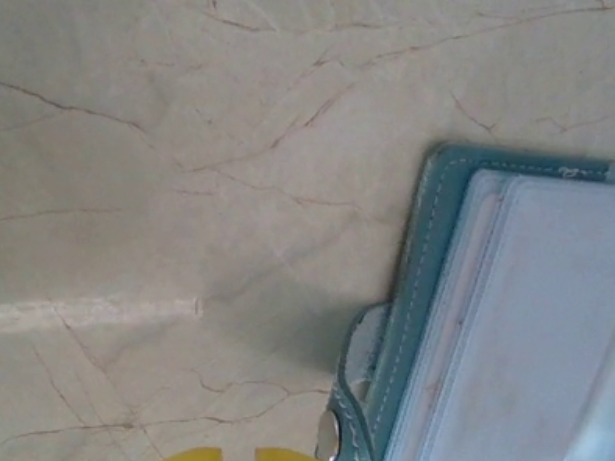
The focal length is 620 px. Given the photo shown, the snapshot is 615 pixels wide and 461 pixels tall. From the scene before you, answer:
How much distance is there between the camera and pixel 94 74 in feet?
0.347

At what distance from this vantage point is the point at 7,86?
3.93 inches

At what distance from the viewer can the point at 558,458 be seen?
19.4 cm

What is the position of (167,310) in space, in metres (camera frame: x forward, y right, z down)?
(0.129, -0.030, 0.017)

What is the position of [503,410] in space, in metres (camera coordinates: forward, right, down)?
(0.174, 0.053, 0.049)

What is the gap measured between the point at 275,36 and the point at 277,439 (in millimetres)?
98

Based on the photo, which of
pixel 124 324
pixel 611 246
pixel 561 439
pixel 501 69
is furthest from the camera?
pixel 561 439

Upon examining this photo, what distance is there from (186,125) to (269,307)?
47 millimetres

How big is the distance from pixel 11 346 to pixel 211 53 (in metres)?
0.069

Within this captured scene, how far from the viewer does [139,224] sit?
119 mm

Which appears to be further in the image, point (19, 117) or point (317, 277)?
point (317, 277)

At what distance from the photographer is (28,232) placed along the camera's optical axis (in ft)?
0.359

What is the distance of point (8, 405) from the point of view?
0.119m

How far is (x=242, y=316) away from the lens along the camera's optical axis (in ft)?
0.454

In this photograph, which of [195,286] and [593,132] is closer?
[195,286]

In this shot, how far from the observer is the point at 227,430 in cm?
14.7

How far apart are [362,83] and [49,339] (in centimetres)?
8.4

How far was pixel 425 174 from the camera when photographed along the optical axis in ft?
0.478

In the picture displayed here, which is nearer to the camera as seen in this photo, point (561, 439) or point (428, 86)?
point (428, 86)

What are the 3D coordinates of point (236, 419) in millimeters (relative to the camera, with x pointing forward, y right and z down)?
(148, -17, 46)

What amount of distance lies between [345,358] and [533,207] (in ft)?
0.189

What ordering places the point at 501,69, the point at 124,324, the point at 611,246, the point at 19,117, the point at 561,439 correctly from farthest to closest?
the point at 561,439 → the point at 611,246 → the point at 501,69 → the point at 124,324 → the point at 19,117
